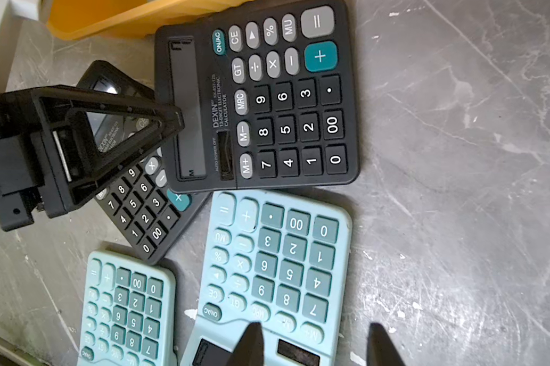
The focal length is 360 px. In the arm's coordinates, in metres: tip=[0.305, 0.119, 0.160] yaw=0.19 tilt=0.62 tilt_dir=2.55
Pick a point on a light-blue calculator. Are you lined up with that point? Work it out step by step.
Light-blue calculator: at (277, 245)
Where the gripper would land if lowered vertically: (418, 210)
Offset right in the picture ~ -0.097 m
Offset up in the picture ~ -0.031 m
Picture right, in the arm's axes = (cos(yaw), sin(yaw)) = (cos(0.19), sin(0.19)) = (0.982, 0.189)
Picture up, in the arm's axes = (-sin(yaw), cos(yaw)) = (-0.189, 0.982)
Move = offset right * picture right + offset up * picture up = -0.097 * (0.982, 0.189) + (-0.031) * (-0.189, 0.982) = (-0.089, -0.049) m
New position = tip + move = (0.305, 0.119) + (-0.089, -0.049) = (0.216, 0.070) m
Distance to move = sqrt((-0.089)**2 + (-0.049)**2) = 0.102 m
Lined up (within 0.02 m)? 0.102 >= 0.02, so no
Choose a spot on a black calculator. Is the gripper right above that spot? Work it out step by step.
Black calculator: at (252, 67)
Where the gripper would land if lowered vertically: (418, 210)
Offset right in the picture ~ -0.113 m
Offset up in the picture ~ 0.091 m
Picture right, in the arm's axes = (cos(yaw), sin(yaw)) = (cos(0.19), sin(0.19)) = (0.982, 0.189)
Picture up, in the arm's axes = (-sin(yaw), cos(yaw)) = (-0.189, 0.982)
Move = offset right * picture right + offset up * picture up = -0.113 * (0.982, 0.189) + 0.091 * (-0.189, 0.982) = (-0.128, 0.068) m
New position = tip + move = (0.305, 0.119) + (-0.128, 0.068) = (0.177, 0.187) m
Distance to move = sqrt((-0.128)**2 + 0.068**2) = 0.145 m
Lined up (within 0.02 m)? 0.145 >= 0.02, so no
